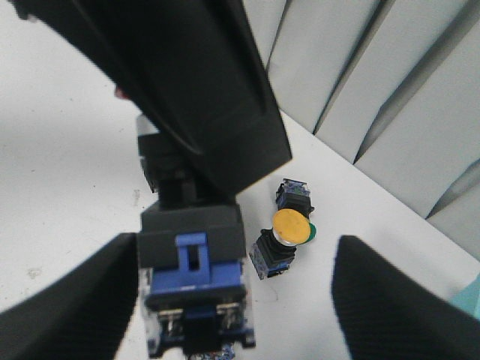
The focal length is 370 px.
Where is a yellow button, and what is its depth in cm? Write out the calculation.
Pixel: (290, 224)
Opposite edges: (277, 211), (306, 240)
Apparent size = √((306 - 277)² + (240 - 211)²) = 41 px
True size ≈ 3.9 cm
Depth = focal length · true size / apparent size = 370 · 3.9 / 41 = 35.2 cm
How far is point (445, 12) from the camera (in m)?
0.396
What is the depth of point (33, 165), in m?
0.401
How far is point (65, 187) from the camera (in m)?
0.394
